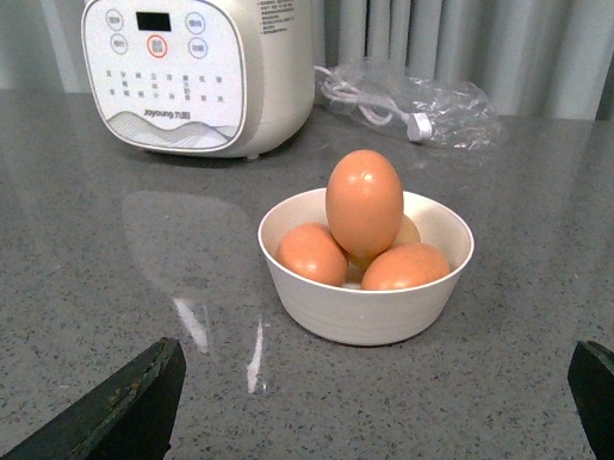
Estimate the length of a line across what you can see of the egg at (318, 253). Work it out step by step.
Physical span ≈ 4.0 cm
Edge pixels: (284, 236), (346, 267)
Apparent span = √((346 - 284)² + (267 - 236)²) = 69 px
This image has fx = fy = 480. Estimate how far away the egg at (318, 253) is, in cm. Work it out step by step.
Depth = focal length · physical span / apparent span = 480 · 4.0 / 69 = 27.8 cm
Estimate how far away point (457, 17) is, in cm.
59.5
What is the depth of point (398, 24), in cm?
61.0
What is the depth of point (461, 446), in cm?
20.1
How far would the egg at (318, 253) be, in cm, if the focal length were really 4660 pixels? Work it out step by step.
Depth = focal length · physical span / apparent span = 4660 · 4.0 / 69 = 270.1 cm
